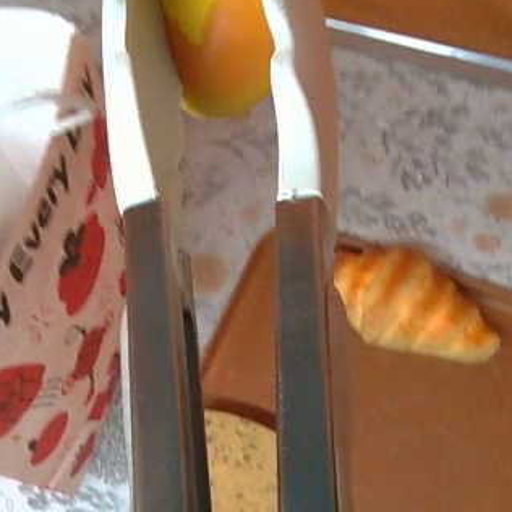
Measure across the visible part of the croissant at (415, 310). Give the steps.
Real size ~ 7.0 cm
Edges: (409, 350), (425, 257)
Apparent size = sqrt((425 - 409)**2 + (350 - 257)**2) = 94 px
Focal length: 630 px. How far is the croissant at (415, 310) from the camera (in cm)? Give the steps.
Depth = focal length * real size / apparent size = 630 * 7.0 / 94 = 46.9 cm
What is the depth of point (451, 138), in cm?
55.5
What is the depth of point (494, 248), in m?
0.52
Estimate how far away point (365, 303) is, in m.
0.47
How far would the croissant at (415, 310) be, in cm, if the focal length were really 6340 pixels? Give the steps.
Depth = focal length * real size / apparent size = 6340 * 7.0 / 94 = 472.1 cm
